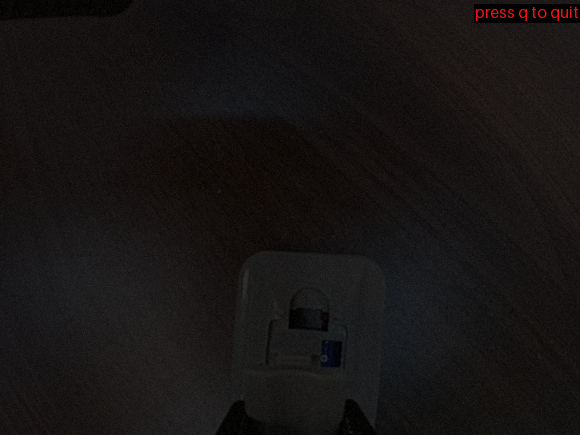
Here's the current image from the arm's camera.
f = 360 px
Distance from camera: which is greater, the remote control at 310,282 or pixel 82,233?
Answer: pixel 82,233
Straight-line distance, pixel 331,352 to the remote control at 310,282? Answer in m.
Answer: 0.022
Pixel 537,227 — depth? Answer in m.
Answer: 0.126
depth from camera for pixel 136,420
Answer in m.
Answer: 0.120
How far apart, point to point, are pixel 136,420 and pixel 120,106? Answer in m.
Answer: 0.144
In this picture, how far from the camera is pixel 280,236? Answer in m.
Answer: 0.134
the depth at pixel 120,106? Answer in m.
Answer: 0.157
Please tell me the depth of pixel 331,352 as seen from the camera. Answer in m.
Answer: 0.101
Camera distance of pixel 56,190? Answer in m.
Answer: 0.149
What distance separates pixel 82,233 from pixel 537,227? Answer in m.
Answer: 0.198
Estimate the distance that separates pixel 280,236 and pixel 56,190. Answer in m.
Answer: 0.114
